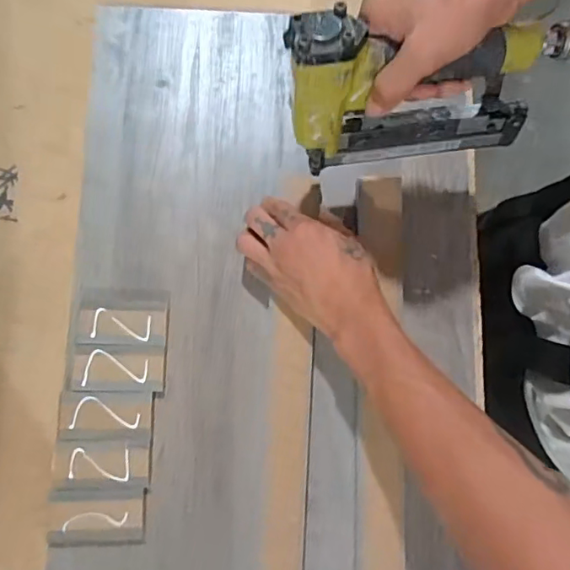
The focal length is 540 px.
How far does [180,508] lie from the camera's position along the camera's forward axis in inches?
18.07

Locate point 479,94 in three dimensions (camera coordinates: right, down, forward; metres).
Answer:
(0.155, -0.152, 0.427)

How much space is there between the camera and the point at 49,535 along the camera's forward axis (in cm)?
45.1

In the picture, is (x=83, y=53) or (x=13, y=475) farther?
(x=83, y=53)

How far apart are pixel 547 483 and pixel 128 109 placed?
464mm

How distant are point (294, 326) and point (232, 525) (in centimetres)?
17.4

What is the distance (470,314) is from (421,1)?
0.929 ft

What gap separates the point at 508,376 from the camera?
546mm

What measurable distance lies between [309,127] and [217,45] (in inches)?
8.01

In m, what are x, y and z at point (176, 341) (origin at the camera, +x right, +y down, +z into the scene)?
(-0.096, 0.050, 0.477)

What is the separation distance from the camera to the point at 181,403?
0.470m

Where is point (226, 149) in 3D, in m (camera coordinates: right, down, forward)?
(-0.057, -0.130, 0.514)

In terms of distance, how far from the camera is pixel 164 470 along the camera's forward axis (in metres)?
0.462

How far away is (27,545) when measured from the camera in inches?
18.00

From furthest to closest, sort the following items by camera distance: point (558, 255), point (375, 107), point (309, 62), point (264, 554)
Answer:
1. point (558, 255)
2. point (264, 554)
3. point (375, 107)
4. point (309, 62)

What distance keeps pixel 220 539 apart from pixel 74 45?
1.604ft

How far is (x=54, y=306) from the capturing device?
0.486m

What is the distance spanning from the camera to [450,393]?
0.363 meters

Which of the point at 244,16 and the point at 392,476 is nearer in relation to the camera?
the point at 392,476

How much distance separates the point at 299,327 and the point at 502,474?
0.207 meters

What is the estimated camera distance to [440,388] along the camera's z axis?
0.366 m

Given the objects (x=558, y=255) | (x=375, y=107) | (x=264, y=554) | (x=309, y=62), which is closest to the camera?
(x=309, y=62)
